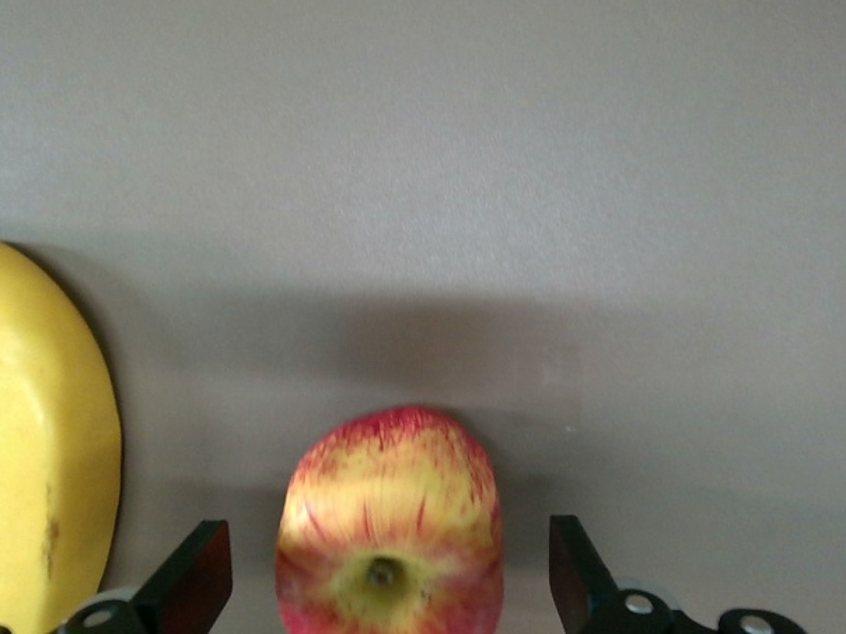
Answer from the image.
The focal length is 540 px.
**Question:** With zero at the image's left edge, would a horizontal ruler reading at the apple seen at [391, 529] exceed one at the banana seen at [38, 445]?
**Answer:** yes

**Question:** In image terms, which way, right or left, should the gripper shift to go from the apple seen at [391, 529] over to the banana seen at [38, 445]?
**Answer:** left

